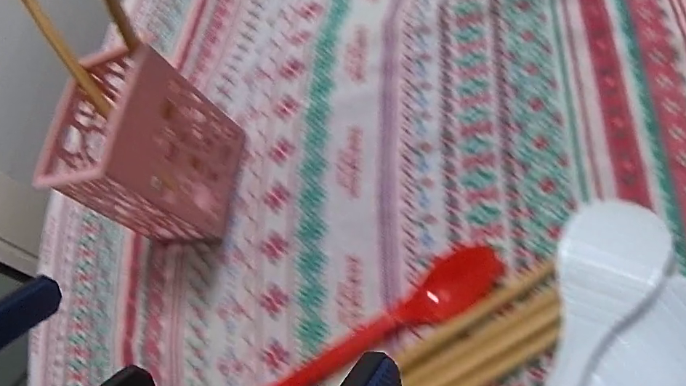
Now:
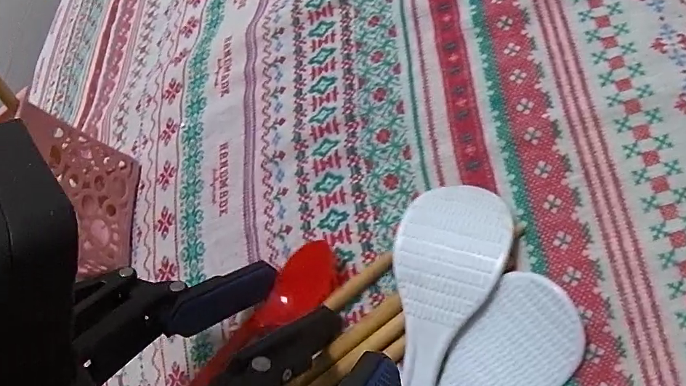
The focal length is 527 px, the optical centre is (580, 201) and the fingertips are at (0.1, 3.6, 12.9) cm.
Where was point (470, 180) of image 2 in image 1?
[626, 193]
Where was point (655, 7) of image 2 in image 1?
out of view
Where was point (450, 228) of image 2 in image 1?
[616, 238]
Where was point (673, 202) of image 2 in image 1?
out of view
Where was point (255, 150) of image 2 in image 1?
[394, 139]
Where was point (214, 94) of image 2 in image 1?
[344, 79]
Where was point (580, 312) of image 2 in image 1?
out of view
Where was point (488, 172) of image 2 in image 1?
[644, 187]
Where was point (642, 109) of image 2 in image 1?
out of view
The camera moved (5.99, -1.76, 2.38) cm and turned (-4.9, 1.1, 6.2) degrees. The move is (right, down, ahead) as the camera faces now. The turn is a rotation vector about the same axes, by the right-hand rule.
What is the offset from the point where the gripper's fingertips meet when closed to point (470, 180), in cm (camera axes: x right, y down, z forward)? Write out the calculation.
Match in image 1: (626, 193)
Lens distortion: small
Without the rotation = (626, 193) rotated by (4.9, -1.1, -6.2) degrees = (612, 143)
Disparity in x = 612 − 470 = 142 px
Pixels from centre = 612 − 580 = 32 px
Depth = (focal length × move right − pixels from centre × move ahead) / disparity = (527 × 5.99 − 32 × 2.38) / 142 = (3156.73 − 76.16) / 142 = 3080.57 / 142 = 21.7 cm
Right of the camera = (x − centre x) × depth / focal length = (470 − 580) × 21.7 / 527 = -4.5 cm
Down from the camera = (y − centre y) × depth / focal length = (180 − 201) × 21.7 / 527 = -0.9 cm
From the fingertips = (right, down, depth) − fingertips = (-4.5, -0.9, 21.7) − (0.1, 3.6, 12.9) = (-4.6, -4.5, 8.8) cm
Between the fingers? no
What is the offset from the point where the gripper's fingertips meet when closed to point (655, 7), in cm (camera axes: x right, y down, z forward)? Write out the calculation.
Match in image 1: out of view, so can't triangulate
Depth ≈ 22.2 cm
Right of the camera ≈ 3.4 cm
Down from the camera ≈ -8.7 cm
From the fingertips = (right, down, depth) − fingertips = (3.4, -8.7, 22.2) − (0.1, 3.6, 12.9) = (3.3, -12.3, 9.3) cm
Between the fingers? no
